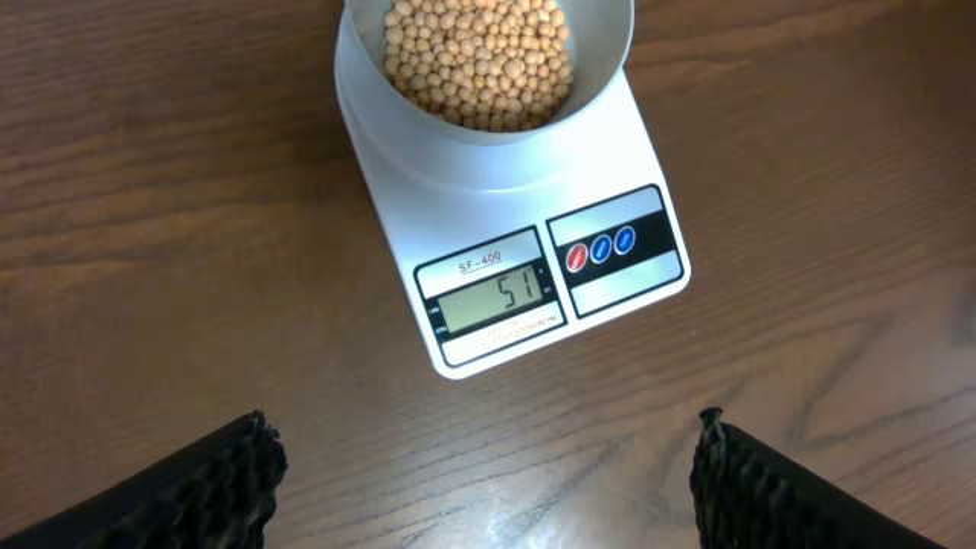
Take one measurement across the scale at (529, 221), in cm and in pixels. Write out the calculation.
Real size ≈ 15.1 cm
Opposite edges: (375, 204), (638, 110)
Size in the image = √((638 - 375)² + (204 - 110)²) = 279 px
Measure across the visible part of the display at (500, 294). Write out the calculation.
Real size ≈ 5.1 cm
Opposite edges: (444, 315), (537, 281)
Size in the image = √((537 - 444)² + (315 - 281)²) = 99 px
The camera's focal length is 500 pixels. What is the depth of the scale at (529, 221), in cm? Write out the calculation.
Depth = focal length · real size / size in the image = 500 · 15.1 / 279 = 27.1 cm
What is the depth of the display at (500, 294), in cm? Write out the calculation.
Depth = focal length · real size / size in the image = 500 · 5.1 / 99 = 25.8 cm
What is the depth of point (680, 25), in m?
0.307
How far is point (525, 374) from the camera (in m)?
0.273
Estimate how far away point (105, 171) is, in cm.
24.8
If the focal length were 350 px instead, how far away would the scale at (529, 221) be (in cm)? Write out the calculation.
Depth = focal length · real size / size in the image = 350 · 15.1 / 279 = 18.9 cm
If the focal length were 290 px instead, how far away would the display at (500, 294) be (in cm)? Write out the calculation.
Depth = focal length · real size / size in the image = 290 · 5.1 / 99 = 14.9 cm
